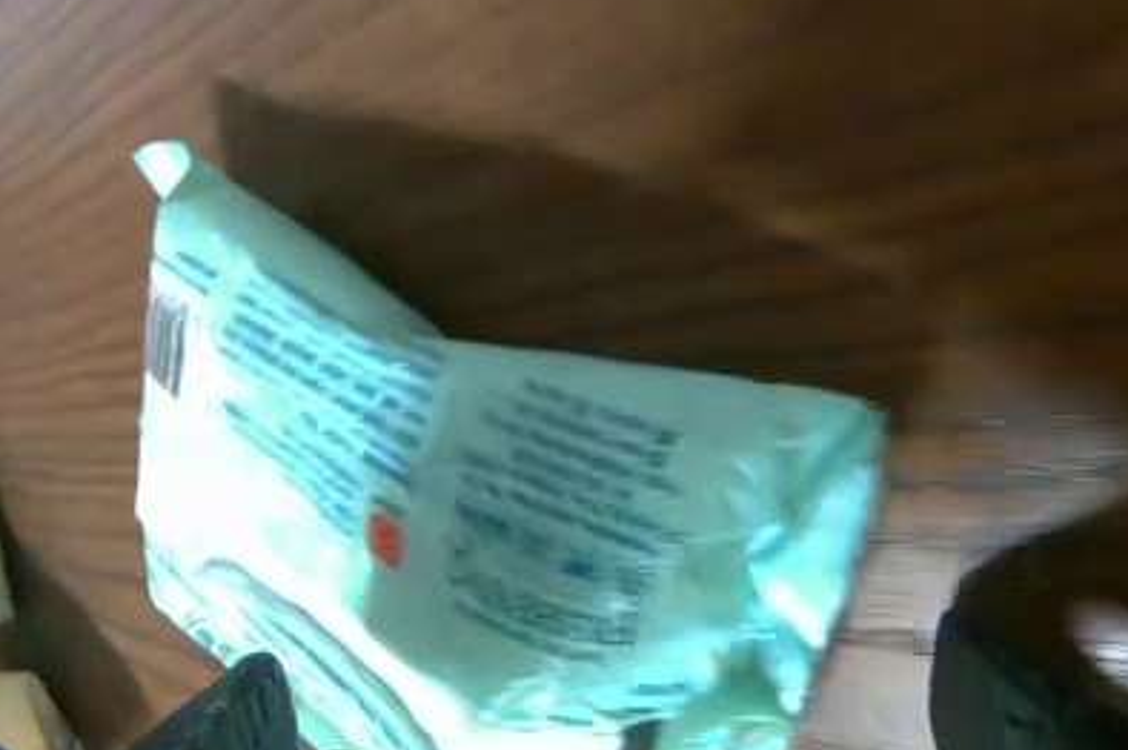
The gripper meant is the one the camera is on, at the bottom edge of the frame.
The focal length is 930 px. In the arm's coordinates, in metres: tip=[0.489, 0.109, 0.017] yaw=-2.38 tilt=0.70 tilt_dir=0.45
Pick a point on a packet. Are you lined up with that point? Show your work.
Packet: at (508, 536)
Where the gripper would land if it went straight down: (621, 686)
Gap right in the image ≈ -0.017 m
Gap up in the image ≈ 0.013 m
Image right, in the arm's axes = (cos(yaw), sin(yaw)) = (cos(-2.38), sin(-2.38)) = (-0.724, -0.690)
Image up, in the arm's axes = (-sin(yaw), cos(yaw)) = (0.690, -0.724)
Move = gap right * image right + gap up * image up = -0.017 * (-0.724, -0.690) + 0.013 * (0.690, -0.724) = (0.021, 0.002) m
New position = tip + move = (0.489, 0.109) + (0.021, 0.002) = (0.510, 0.111) m
Length of the move = sqrt(0.021^2 + 0.002^2) = 0.021 m
Lined up (within 0.02 m)? 0.021 >= 0.02, so no
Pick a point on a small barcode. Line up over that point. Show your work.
Small barcode: at (170, 342)
Where the gripper would land if it went straight down: (621, 686)
Gap right in the image ≈ -0.083 m
Gap up in the image ≈ 0.027 m
Image right, in the arm's axes = (cos(yaw), sin(yaw)) = (cos(-2.38), sin(-2.38)) = (-0.724, -0.690)
Image up, in the arm's axes = (-sin(yaw), cos(yaw)) = (0.690, -0.724)
Move = gap right * image right + gap up * image up = -0.083 * (-0.724, -0.690) + 0.027 * (0.690, -0.724) = (0.079, 0.038) m
New position = tip + move = (0.489, 0.109) + (0.079, 0.038) = (0.568, 0.147) m
Length of the move = sqrt(0.079^2 + 0.038^2) = 0.088 m
Lined up to begin with (within 0.02 m)? 0.088 >= 0.02, so no
